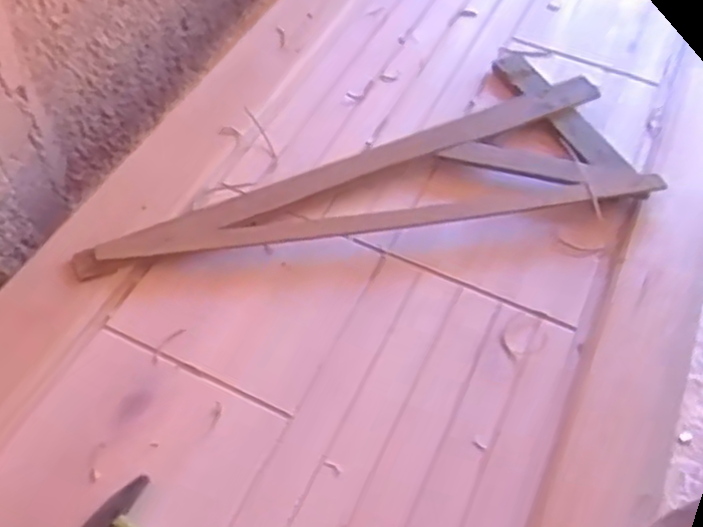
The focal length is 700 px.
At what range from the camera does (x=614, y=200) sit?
945 mm

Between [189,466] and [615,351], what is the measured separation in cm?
51.3

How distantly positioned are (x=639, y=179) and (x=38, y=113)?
2.757 ft

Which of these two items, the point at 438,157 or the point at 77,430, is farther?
the point at 438,157

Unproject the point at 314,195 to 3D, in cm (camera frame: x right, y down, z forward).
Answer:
(-4.9, -9.0, 93.0)

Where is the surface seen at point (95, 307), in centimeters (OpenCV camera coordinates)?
(-30.5, 5.2, 83.4)

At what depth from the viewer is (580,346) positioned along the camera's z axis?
847mm

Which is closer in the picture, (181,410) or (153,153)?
(181,410)

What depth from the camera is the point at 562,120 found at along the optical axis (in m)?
1.029

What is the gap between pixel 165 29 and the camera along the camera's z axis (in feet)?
3.955

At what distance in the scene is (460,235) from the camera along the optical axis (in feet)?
3.030

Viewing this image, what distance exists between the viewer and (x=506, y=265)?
90.6 cm

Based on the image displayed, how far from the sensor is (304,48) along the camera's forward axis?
117.4 centimetres

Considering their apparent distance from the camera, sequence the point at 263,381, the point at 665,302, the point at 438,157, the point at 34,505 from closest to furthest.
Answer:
the point at 34,505 → the point at 263,381 → the point at 665,302 → the point at 438,157

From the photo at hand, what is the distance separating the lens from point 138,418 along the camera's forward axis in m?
0.770

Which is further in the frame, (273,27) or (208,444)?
(273,27)

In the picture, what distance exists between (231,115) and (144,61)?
273 mm

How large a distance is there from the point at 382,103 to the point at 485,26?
277 millimetres

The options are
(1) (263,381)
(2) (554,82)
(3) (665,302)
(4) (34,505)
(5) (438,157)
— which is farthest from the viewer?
(2) (554,82)

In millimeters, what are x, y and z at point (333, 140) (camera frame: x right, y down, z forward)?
(-30, -204, 1162)

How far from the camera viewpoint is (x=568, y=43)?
1.200 metres

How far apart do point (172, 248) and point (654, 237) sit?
63.4 cm

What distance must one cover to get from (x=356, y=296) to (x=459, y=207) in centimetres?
18.7
